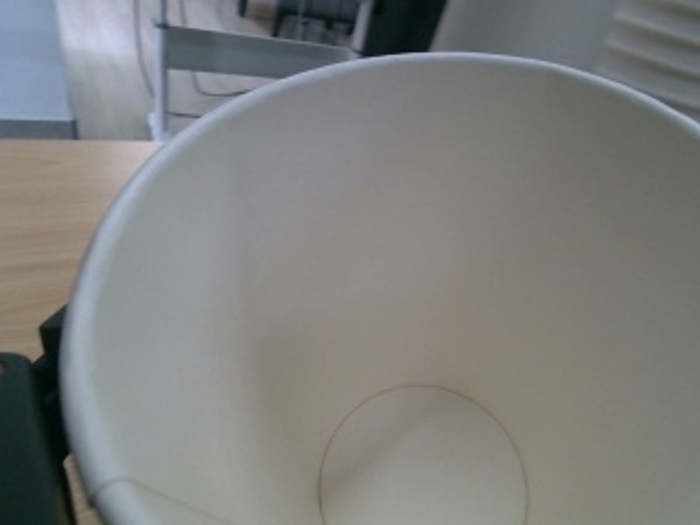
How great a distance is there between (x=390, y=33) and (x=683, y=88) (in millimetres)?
2014

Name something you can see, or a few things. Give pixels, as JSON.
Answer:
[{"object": "cup", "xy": [460, 296]}]

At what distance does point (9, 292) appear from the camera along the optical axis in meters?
0.260

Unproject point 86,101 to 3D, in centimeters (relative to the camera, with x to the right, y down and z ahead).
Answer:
(-99.4, -60.8, 184.1)

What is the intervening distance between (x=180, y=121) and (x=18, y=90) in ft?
1.759

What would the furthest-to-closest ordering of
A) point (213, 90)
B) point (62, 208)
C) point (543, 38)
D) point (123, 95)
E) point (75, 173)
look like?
point (213, 90)
point (123, 95)
point (75, 173)
point (62, 208)
point (543, 38)

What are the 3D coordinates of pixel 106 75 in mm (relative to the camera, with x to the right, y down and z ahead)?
(-1041, -801, 2079)

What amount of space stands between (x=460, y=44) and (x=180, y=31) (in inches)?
65.27

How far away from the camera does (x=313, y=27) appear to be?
3.308 m

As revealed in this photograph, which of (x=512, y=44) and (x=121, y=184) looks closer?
(x=512, y=44)

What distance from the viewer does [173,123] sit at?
6.172ft

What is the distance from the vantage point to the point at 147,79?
7.022 feet

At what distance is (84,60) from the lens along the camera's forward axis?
2153 mm

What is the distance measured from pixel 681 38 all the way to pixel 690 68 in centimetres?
1.5

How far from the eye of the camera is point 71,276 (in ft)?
0.911

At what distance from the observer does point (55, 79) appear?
5.084ft

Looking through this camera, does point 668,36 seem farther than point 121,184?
No

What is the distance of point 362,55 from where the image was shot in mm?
1902
